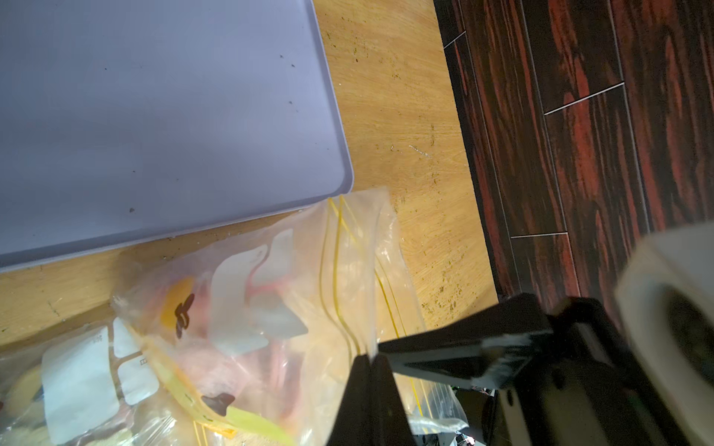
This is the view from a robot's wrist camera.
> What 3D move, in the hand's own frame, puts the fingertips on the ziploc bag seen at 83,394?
left: 0.173 m, down: 0.067 m, forward: 0.031 m
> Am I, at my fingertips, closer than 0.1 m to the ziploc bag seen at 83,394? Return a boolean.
false
